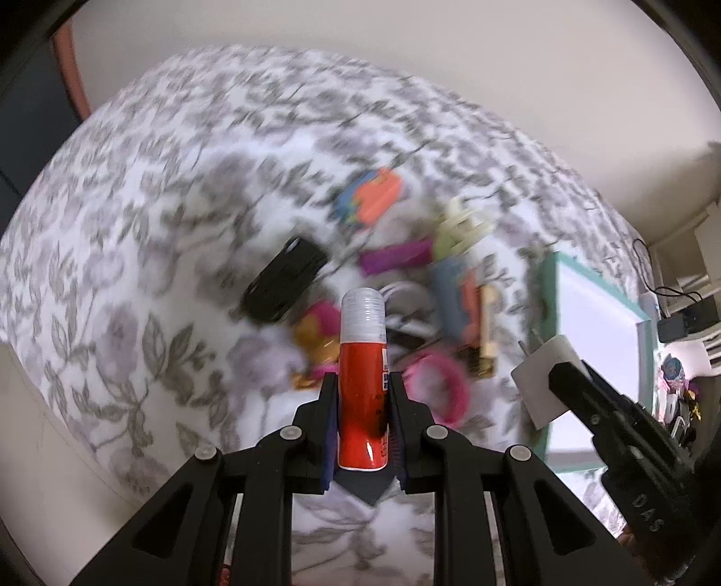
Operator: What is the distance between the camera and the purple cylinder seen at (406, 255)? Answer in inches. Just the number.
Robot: 9
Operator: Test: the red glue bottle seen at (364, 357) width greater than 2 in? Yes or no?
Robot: No.
